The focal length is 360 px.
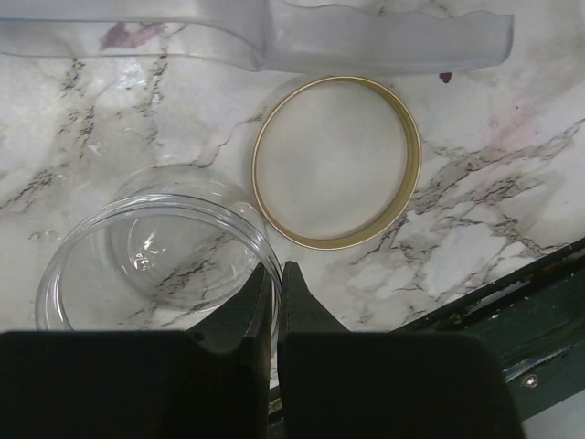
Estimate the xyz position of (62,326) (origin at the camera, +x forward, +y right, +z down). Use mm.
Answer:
(182, -120, 52)

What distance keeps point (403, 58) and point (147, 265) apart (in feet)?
0.535

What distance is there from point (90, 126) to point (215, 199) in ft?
0.205

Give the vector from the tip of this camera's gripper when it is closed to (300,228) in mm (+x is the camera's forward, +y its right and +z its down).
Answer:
(43, 9, -17)

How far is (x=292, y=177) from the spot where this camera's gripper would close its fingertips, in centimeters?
5.3

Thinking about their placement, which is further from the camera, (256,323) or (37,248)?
(37,248)

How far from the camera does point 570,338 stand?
27.1cm

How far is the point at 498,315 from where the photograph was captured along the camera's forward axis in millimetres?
252

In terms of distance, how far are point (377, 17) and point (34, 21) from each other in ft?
0.465

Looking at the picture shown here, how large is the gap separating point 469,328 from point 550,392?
0.112 meters

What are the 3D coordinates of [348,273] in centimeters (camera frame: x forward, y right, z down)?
(21.0, 3.1, 2.9)

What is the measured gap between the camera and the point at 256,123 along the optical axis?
0.169 m

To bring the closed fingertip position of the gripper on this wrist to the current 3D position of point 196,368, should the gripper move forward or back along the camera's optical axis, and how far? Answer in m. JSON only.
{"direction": "back", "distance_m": 0.111}

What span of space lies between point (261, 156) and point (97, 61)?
0.260ft

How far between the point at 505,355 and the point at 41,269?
30.6cm

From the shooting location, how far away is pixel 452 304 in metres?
0.236

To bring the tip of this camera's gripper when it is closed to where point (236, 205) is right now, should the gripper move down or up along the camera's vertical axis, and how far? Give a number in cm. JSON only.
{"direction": "up", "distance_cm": 2.8}

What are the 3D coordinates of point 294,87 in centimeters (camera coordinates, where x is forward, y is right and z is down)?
(16.6, 0.0, -6.3)

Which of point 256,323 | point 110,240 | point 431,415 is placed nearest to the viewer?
point 431,415

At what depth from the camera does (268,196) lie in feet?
0.597

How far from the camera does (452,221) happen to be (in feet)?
0.695

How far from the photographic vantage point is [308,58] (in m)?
0.163

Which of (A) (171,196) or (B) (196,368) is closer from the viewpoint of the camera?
(B) (196,368)

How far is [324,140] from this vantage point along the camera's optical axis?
0.584 feet

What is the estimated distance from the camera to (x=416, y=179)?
0.193 meters

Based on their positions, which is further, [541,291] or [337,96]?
[541,291]

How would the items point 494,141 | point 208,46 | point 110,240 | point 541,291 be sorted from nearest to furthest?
point 208,46, point 110,240, point 494,141, point 541,291
